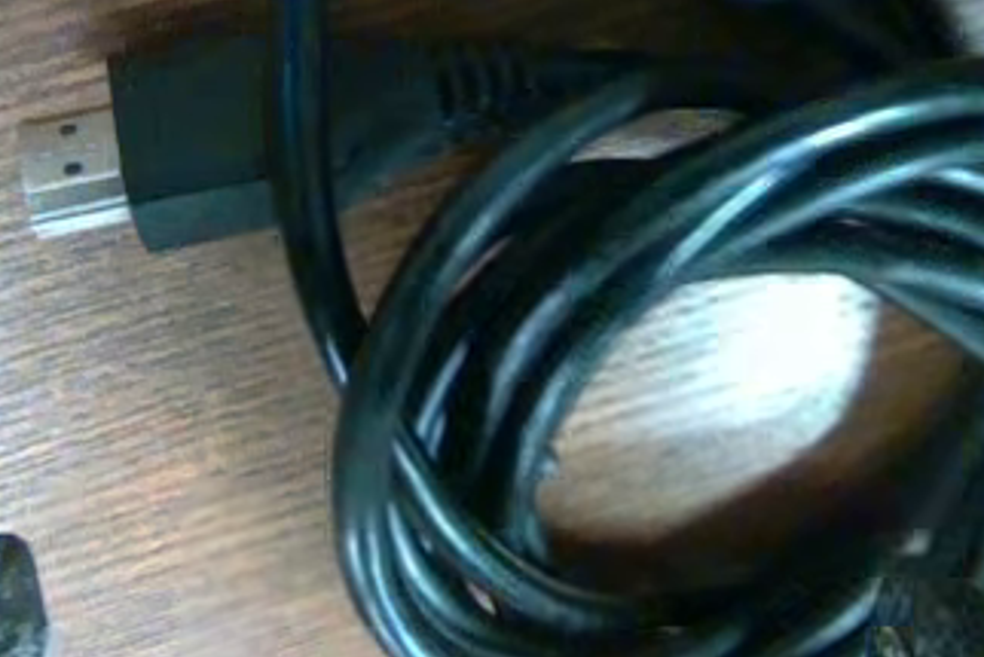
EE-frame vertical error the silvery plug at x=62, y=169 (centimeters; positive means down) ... -3.7
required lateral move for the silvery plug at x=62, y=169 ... left
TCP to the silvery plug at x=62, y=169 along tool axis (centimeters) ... 1.8
